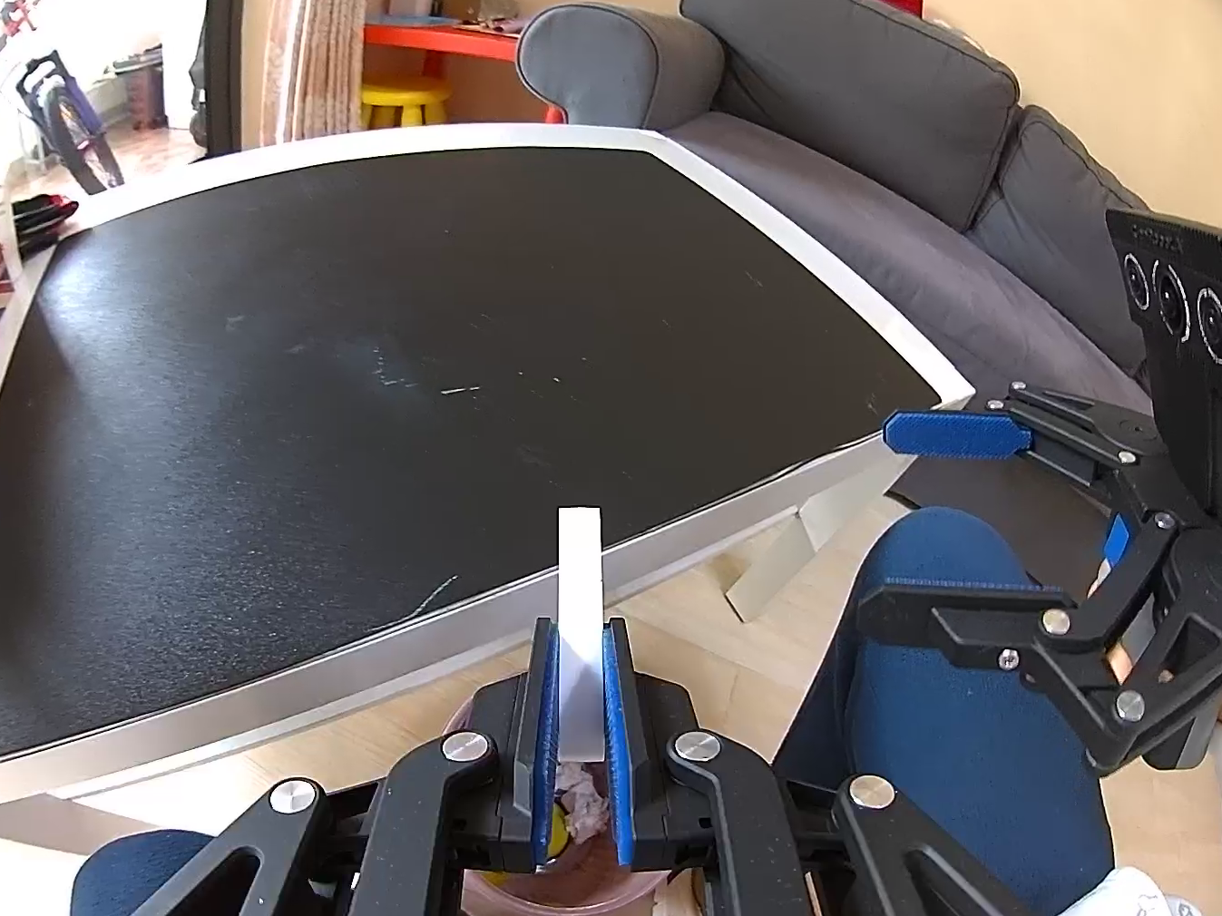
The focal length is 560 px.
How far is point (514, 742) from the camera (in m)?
0.084
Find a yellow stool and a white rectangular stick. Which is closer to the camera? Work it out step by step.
Yellow stool: pixel (390, 98), depth ~ 110.6 cm
White rectangular stick: pixel (581, 577), depth ~ 12.0 cm
Comparison: 12.0 < 110.6
Closer: white rectangular stick
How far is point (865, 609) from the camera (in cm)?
11.8
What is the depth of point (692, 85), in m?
0.774
